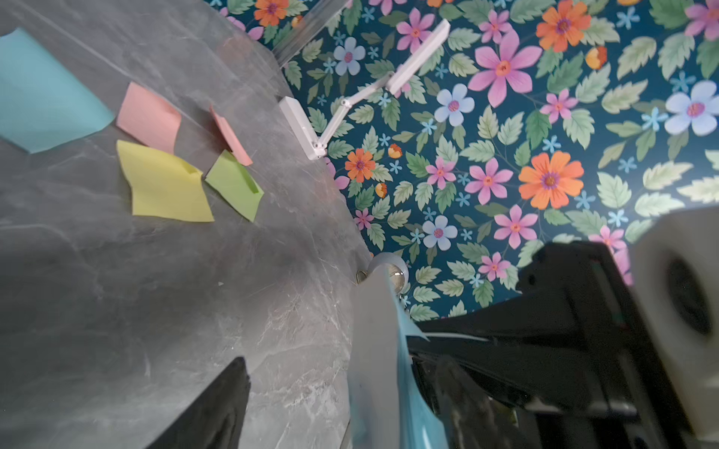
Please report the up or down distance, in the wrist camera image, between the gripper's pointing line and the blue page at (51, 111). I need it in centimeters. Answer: Up by 7.5cm
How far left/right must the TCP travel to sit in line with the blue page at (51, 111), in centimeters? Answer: Left by 22.8cm
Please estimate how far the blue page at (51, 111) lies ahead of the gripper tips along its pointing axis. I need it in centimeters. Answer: 14.7cm
